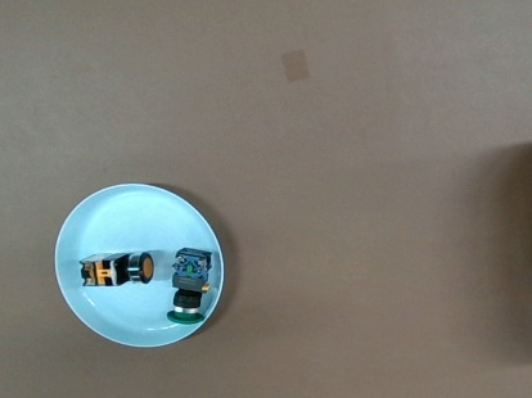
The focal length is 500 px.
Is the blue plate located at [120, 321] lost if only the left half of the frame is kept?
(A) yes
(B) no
B
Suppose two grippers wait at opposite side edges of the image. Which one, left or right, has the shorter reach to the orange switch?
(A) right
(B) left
B
